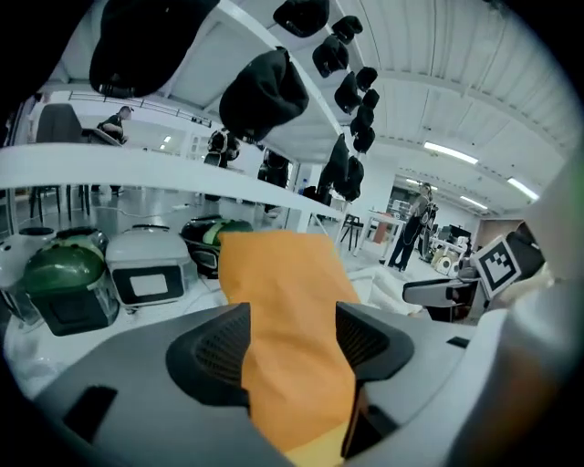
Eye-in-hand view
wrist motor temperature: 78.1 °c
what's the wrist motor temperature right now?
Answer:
the wrist motor is at 78.1 °c.
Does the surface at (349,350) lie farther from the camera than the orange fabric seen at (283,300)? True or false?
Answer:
False.
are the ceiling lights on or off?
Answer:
the ceiling lights are on.
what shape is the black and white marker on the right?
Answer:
it's a square.
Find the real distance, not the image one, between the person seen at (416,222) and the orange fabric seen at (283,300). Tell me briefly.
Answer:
It comes to 242.5 cm.
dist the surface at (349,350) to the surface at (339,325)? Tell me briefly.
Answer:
About 1.8 cm.
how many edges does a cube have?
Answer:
a cube has 12 edges.
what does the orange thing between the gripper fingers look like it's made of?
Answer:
some kind of fabric
